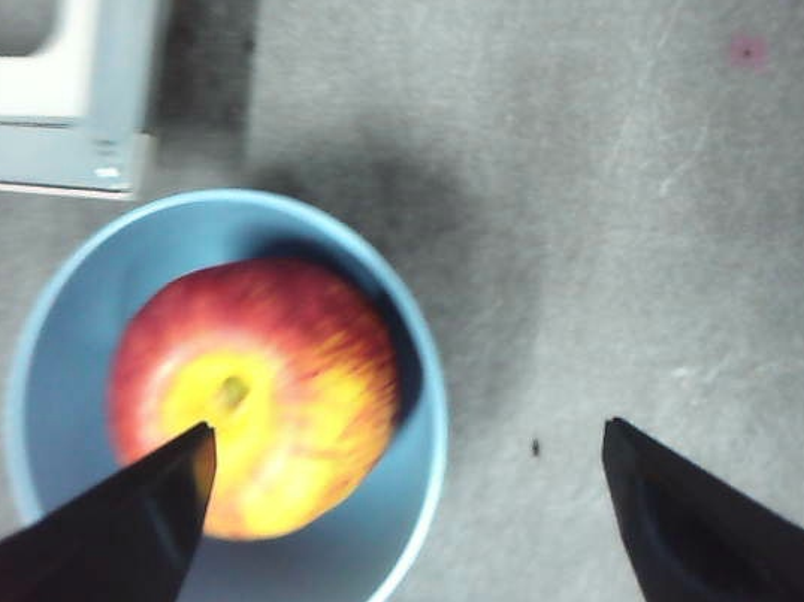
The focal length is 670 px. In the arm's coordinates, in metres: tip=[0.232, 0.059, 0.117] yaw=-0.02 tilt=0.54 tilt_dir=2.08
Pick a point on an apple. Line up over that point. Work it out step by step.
Apple: pixel (253, 395)
Spot straight below the gripper: (494, 399)
Offset right in the picture ≈ -0.046 m
Offset up in the picture ≈ 0.004 m
Picture right, in the arm's axes = (cos(yaw), sin(yaw)) = (cos(-0.02), sin(-0.02)) = (1.000, -0.020)
Picture up, in the arm's axes = (-sin(yaw), cos(yaw)) = (0.020, 1.000)
Move = offset right * picture right + offset up * picture up = -0.046 * (1.000, -0.020) + 0.004 * (0.020, 1.000) = (-0.046, 0.005) m
Goal = tip + move = (0.232, 0.059) + (-0.046, 0.005) = (0.186, 0.064) m
Length of the move = sqrt((-0.046)^2 + 0.005^2) = 0.046 m
Already lined up (within 0.02 m)? 0.046 >= 0.02, so no
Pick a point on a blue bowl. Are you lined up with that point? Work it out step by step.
Blue bowl: pixel (62, 374)
Spot straight below the gripper: (494, 399)
Offset right in the picture ≈ -0.114 m
Offset up in the picture ≈ 0.007 m
Picture right, in the arm's axes = (cos(yaw), sin(yaw)) = (cos(-0.02), sin(-0.02)) = (1.000, -0.020)
Picture up, in the arm's axes = (-sin(yaw), cos(yaw)) = (0.020, 1.000)
Move = offset right * picture right + offset up * picture up = -0.114 * (1.000, -0.020) + 0.007 * (0.020, 1.000) = (-0.114, 0.009) m
Goal = tip + move = (0.232, 0.059) + (-0.114, 0.009) = (0.118, 0.068) m
Length of the move = sqrt((-0.114)^2 + 0.009^2) = 0.114 m
Lined up (within 0.02 m)? 0.114 >= 0.02, so no
